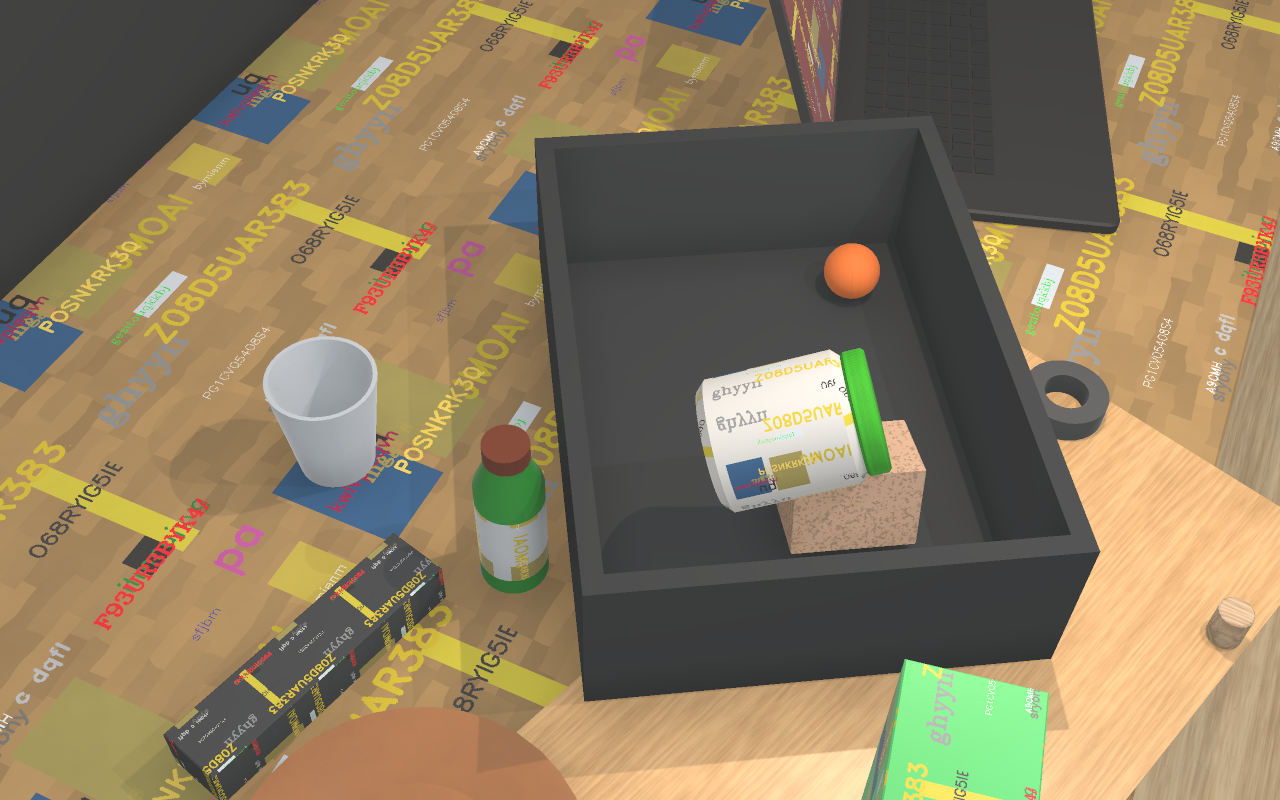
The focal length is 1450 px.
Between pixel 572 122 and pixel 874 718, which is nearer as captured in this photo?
pixel 874 718

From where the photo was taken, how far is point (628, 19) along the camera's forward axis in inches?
54.15

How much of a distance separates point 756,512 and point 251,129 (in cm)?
58.4

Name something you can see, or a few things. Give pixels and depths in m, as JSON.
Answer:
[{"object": "jar", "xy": [791, 429], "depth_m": 0.852}, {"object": "laptop", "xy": [977, 92], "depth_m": 1.292}]

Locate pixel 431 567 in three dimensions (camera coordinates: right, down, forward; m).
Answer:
(-0.133, 0.107, 0.925)

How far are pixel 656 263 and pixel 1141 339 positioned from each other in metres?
0.380

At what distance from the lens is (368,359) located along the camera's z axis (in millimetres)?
972

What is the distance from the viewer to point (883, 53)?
132.7cm

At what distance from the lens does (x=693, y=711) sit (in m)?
0.898

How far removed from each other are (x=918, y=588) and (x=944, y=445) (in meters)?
0.214

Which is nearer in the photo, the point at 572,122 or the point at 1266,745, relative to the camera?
the point at 572,122

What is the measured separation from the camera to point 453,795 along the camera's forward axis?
0.854 metres

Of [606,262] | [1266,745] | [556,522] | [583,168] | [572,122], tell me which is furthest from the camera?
[1266,745]

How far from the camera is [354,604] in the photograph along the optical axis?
0.906m

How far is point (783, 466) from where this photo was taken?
0.858m

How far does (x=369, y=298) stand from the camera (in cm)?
112.8

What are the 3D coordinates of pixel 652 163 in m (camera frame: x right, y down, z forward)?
(0.009, -0.177, 1.082)

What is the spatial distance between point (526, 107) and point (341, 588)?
1.765 ft
